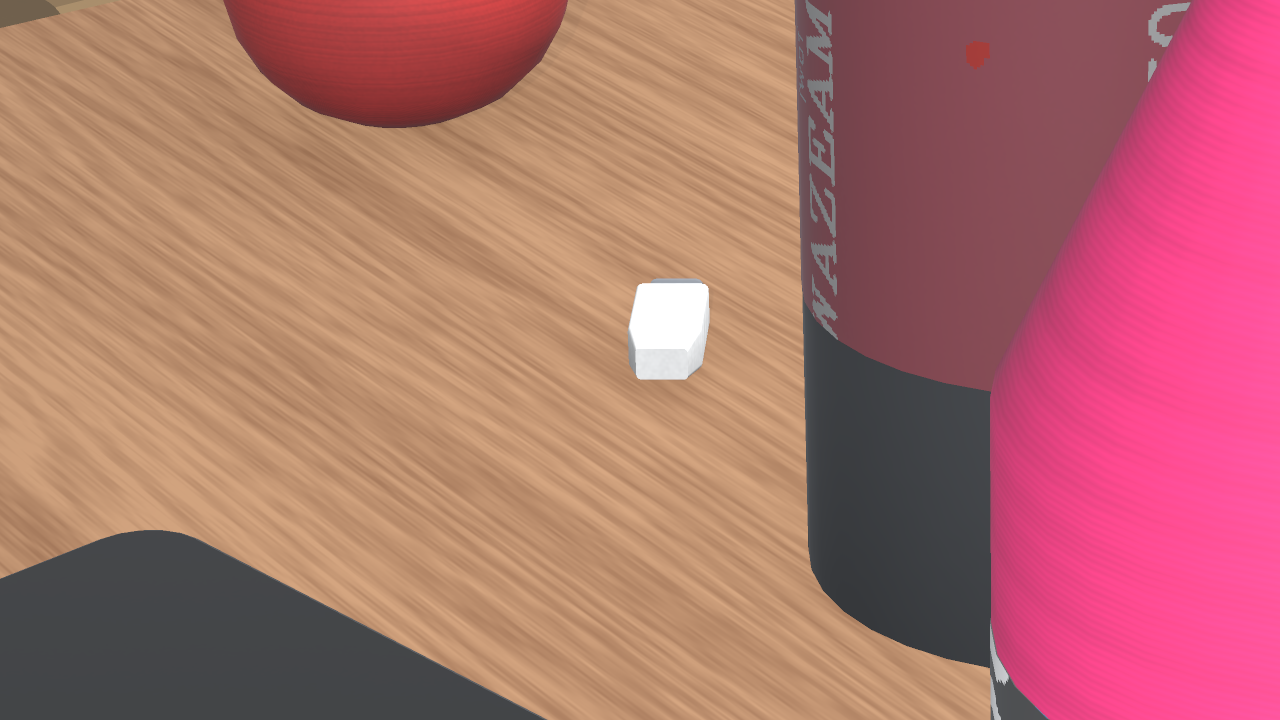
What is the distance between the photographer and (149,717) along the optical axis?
24.07 inches

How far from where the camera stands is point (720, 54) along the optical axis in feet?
2.764

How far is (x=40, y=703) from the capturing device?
2.020ft

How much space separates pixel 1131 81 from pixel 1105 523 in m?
0.241

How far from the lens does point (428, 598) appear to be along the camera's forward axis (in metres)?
0.657

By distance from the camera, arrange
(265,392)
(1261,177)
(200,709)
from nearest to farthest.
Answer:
(1261,177)
(200,709)
(265,392)

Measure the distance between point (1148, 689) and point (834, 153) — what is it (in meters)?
0.265

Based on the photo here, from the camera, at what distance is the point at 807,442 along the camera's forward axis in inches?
25.80

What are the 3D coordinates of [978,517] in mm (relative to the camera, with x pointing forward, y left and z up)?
(625, -44, -20)

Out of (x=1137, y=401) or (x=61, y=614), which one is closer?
(x=1137, y=401)

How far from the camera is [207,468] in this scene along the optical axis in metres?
0.697

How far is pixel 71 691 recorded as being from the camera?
2.029 feet

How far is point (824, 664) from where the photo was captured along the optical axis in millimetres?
635

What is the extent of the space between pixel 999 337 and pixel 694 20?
25.5 cm

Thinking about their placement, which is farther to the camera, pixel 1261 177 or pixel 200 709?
pixel 200 709

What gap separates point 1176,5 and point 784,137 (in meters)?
0.218

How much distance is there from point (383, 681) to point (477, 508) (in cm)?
6.8

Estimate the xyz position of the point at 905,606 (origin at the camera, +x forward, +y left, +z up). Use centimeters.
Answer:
(63.7, -3.5, -3.2)

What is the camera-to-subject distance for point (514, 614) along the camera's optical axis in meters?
0.652

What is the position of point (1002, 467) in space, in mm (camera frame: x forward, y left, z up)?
(375, -28, -8)

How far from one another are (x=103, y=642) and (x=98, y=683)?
1.1 cm

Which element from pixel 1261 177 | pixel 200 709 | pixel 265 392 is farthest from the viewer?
pixel 265 392
